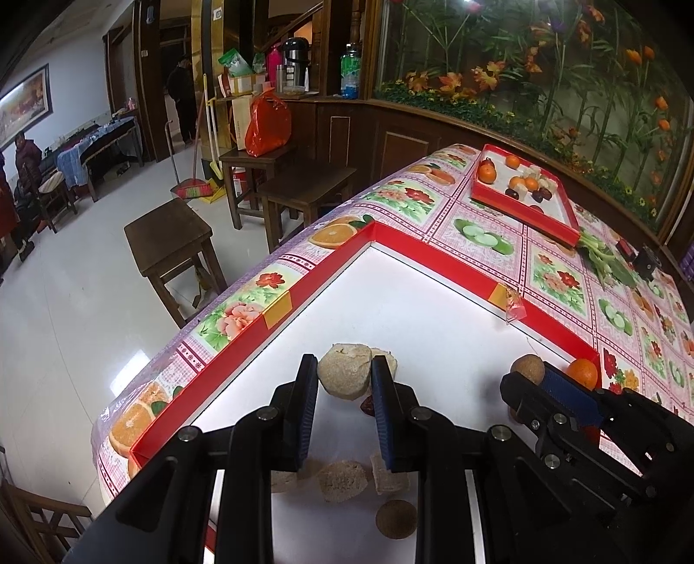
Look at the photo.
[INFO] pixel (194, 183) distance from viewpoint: 65.2 in
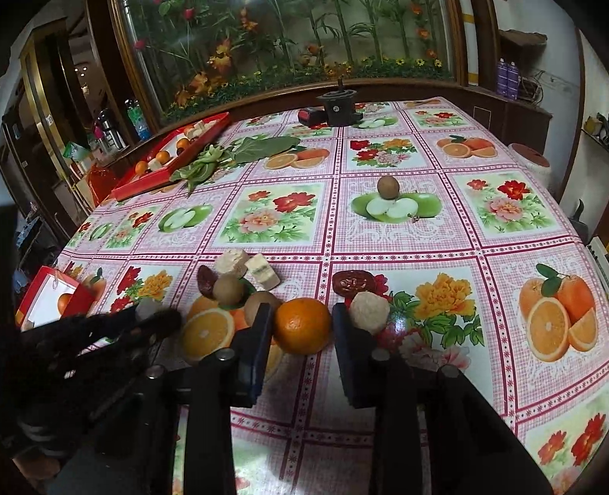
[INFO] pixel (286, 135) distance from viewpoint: 14.6 in
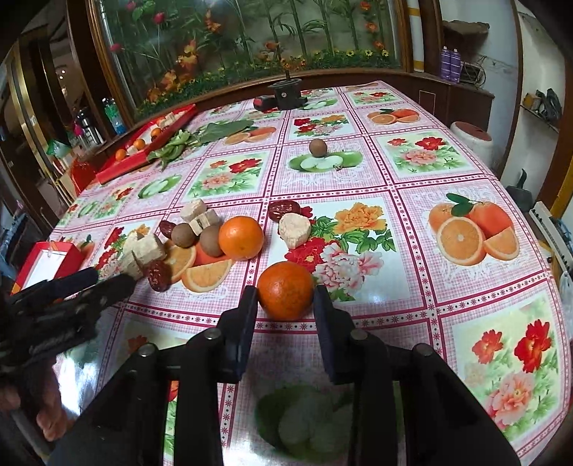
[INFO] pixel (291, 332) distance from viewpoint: 4.6 in
